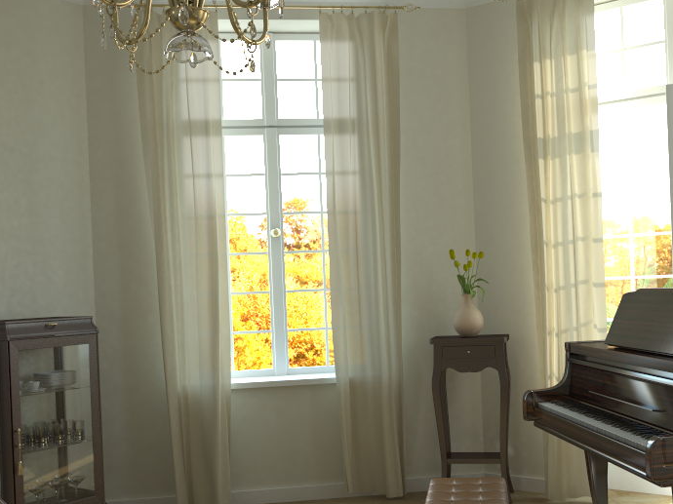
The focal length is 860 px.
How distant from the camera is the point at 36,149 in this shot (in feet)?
18.8

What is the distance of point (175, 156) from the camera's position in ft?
19.6

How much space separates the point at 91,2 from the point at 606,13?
139 inches

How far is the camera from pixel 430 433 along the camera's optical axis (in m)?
6.18

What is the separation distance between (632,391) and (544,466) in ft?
6.89

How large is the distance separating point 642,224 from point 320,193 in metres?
2.32

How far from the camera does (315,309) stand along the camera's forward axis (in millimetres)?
6464

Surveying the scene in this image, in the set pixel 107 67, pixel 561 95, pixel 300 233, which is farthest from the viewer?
pixel 300 233

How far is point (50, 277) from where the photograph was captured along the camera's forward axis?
5.75 meters

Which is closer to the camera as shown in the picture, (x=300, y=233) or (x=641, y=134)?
(x=641, y=134)

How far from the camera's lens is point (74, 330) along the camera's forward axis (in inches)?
206

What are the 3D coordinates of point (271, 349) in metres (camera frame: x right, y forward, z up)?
(-0.48, 6.42, -0.72)

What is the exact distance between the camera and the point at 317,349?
6449 millimetres

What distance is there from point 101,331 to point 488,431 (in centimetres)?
281

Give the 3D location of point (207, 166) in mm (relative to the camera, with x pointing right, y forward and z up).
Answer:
(-863, 5887, 573)

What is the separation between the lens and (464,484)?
13.0ft

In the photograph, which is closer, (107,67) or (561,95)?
(561,95)

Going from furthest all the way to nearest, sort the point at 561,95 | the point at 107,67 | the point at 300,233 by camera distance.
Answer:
the point at 300,233 > the point at 107,67 > the point at 561,95

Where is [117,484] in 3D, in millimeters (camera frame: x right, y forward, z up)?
(-1498, 5962, -1599)

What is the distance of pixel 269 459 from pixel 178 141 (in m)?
2.29

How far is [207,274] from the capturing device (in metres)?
5.86

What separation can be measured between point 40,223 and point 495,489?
11.4 feet
